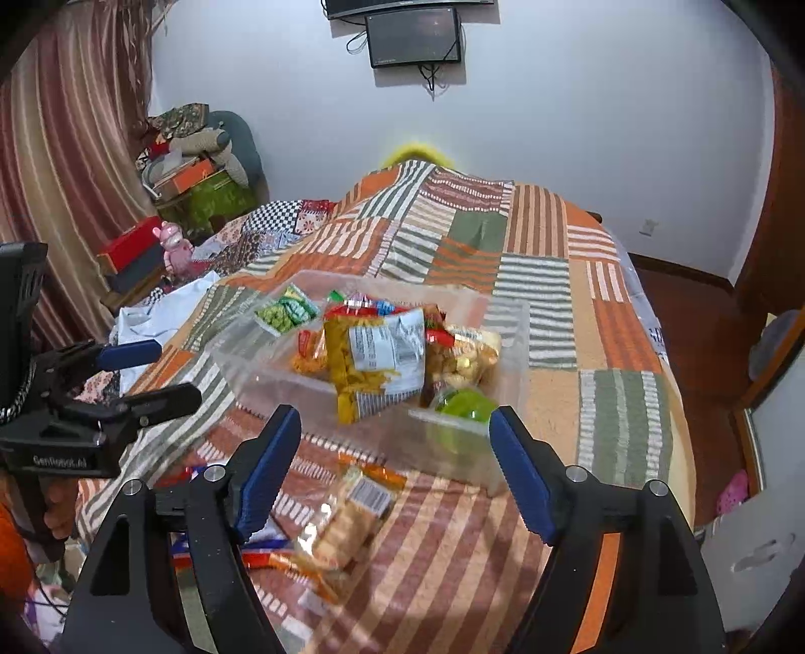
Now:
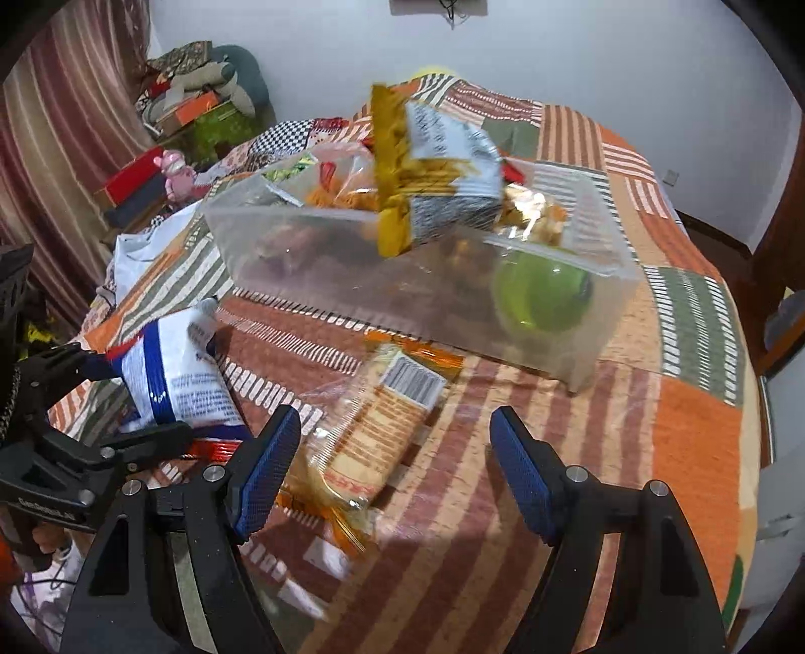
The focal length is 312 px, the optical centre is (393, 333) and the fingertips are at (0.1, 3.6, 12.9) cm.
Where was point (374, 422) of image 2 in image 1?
[343, 522]
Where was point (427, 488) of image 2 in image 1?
[378, 561]
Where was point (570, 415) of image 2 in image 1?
[488, 513]
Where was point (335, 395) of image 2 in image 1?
[318, 499]
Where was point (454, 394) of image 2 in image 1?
[400, 498]
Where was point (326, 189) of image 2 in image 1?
[303, 356]
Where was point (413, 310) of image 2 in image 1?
[373, 437]
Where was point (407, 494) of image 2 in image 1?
[365, 564]
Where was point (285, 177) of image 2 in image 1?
[273, 316]
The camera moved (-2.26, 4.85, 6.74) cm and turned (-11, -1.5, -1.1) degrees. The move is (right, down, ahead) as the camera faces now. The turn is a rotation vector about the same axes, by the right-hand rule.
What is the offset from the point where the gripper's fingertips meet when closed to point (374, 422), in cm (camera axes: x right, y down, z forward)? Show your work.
In image 1: (343, 522)
Lens distortion: too large to triangulate
Depth by eye ≈ 12.5 cm
Right of the camera = (x − centre x) × depth / focal length = (374 − 393) × 12.5 / 312 = -0.8 cm
Down from the camera = (y − centre y) × depth / focal length = (422 − 333) × 12.5 / 312 = 3.6 cm
From the fingertips = (right, down, depth) − fingertips = (-0.8, 3.6, 12.5) − (0.1, 3.6, 12.9) = (-0.9, 0.0, -0.4) cm
Would the fingertips close on that exact spot? yes
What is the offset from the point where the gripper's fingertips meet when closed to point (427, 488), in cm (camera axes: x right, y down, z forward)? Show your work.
In image 1: (378, 561)
Lens distortion: too large to triangulate
Depth by eye ≈ 12.4 cm
Right of the camera ≈ 1.5 cm
Down from the camera ≈ 6.8 cm
From the fingertips = (right, down, depth) − fingertips = (1.5, 6.8, 12.4) − (0.1, 3.6, 12.9) = (1.4, 3.2, -0.5) cm
Would the fingertips close on that exact spot? no
